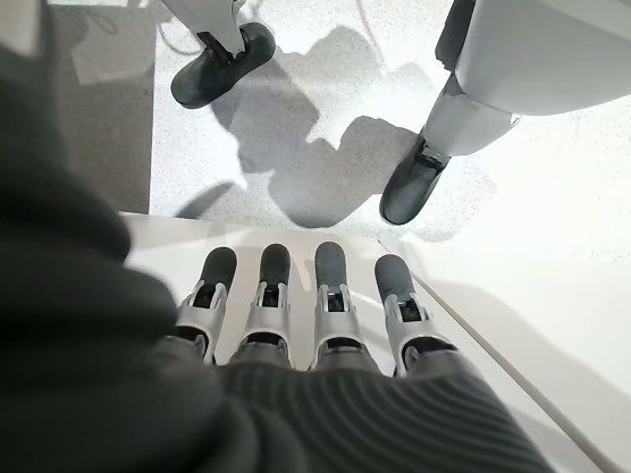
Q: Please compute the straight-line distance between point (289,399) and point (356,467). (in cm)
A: 1.6 centimeters
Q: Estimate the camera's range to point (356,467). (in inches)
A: 2.0 inches
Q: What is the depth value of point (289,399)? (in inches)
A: 2.4 inches
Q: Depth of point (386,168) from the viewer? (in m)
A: 0.548 meters
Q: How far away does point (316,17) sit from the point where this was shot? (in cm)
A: 55.0 centimeters
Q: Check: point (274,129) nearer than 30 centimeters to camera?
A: nope
